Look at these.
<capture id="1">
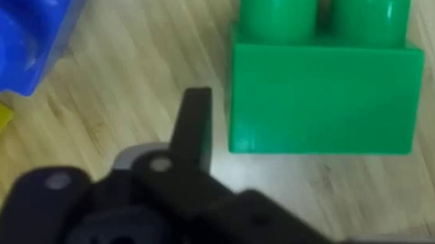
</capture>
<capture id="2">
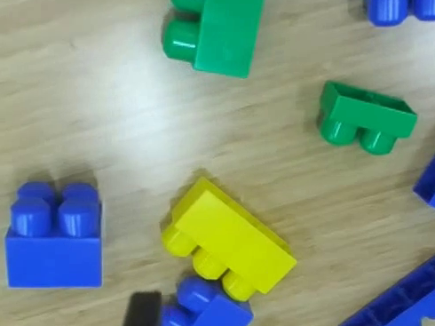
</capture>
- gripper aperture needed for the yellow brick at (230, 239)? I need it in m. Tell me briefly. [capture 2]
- It measures about 0.06 metres.
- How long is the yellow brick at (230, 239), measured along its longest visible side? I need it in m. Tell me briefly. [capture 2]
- I'd say 0.10 metres.
